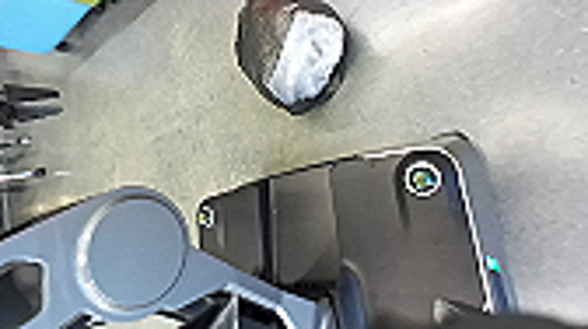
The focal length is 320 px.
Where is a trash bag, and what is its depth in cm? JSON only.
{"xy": [292, 47], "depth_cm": 75.0}
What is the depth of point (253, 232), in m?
0.72
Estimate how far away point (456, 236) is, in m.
0.48
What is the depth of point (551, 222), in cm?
63.9
